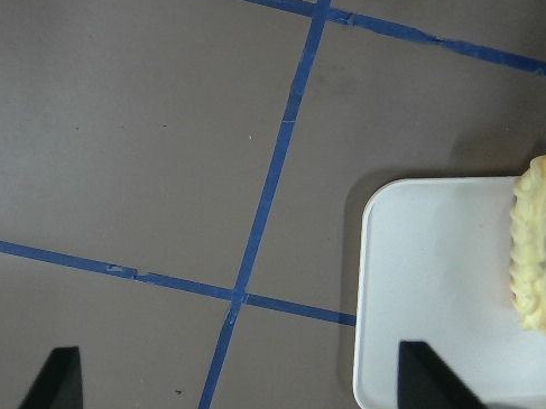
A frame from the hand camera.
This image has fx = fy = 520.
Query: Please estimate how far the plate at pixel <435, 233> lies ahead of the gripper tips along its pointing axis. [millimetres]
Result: 264 millimetres
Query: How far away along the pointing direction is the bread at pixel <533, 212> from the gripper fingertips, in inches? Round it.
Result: 9 inches
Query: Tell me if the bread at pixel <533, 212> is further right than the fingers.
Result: yes
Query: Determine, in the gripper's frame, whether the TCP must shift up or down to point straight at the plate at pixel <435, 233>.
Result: down
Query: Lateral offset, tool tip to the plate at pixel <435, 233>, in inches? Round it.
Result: right 7 inches
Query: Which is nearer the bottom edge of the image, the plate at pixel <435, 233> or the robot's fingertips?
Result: the robot's fingertips
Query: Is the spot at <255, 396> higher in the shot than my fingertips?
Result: no
